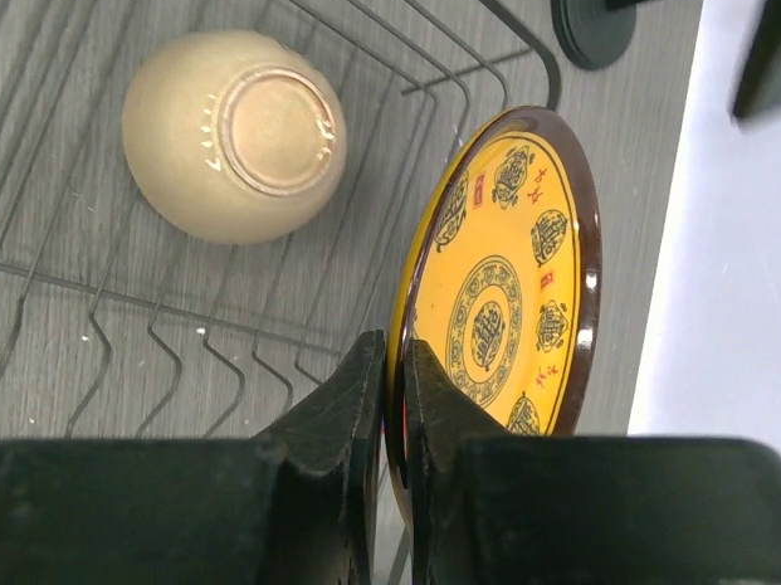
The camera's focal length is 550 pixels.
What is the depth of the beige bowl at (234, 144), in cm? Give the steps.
Actual size ≈ 10.5 cm
Edges: (124, 143), (345, 131)
Size in the image = √((345 - 124)² + (143 - 131)²) = 221 px
Depth = focal length × actual size / size in the image = 550 × 10.5 / 221 = 26.1 cm
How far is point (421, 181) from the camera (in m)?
0.413
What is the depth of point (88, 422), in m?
0.302
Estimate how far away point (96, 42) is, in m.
0.278
